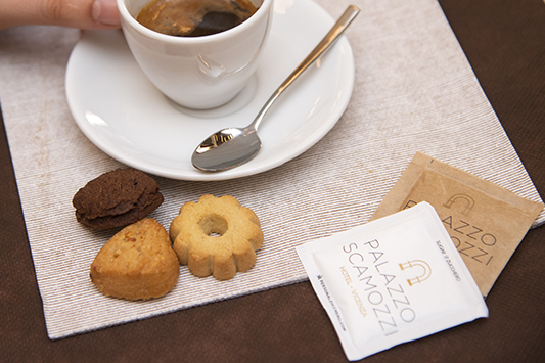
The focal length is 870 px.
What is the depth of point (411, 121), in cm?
38.3
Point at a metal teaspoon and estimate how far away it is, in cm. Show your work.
Location: (247, 136)
Edge pixels: (205, 171), (358, 9)
Size in pixels = sqrt((358 - 205)^2 + (171 - 9)^2) = 223 px
Real size: about 9.3 cm
Distance = focal length * real size / size in pixels = 870 * 9.3 / 223 = 36.3 cm
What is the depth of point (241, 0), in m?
0.377
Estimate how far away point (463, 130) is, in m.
0.376
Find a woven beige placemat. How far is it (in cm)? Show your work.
Location: (284, 195)
Edge pixels: (27, 220), (460, 52)
Size in pixels = sqrt((460 - 27)^2 + (220 - 52)^2) = 464 px
Real size: about 20.6 cm
Distance = focal length * real size / size in pixels = 870 * 20.6 / 464 = 38.6 cm
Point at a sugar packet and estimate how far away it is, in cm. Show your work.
Location: (466, 214)
Edge pixels: (403, 173), (517, 246)
Size in pixels = sqrt((517 - 403)^2 + (246 - 173)^2) = 135 px
Real size: about 5.4 cm
Distance = focal length * real size / size in pixels = 870 * 5.4 / 135 = 34.8 cm
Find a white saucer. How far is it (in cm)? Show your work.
Location: (180, 128)
Edge pixels: (74, 118), (352, 79)
Size in pixels = sqrt((352 - 74)^2 + (118 - 79)^2) = 281 px
Real size: about 12.3 cm
Distance = focal length * real size / size in pixels = 870 * 12.3 / 281 = 38.1 cm
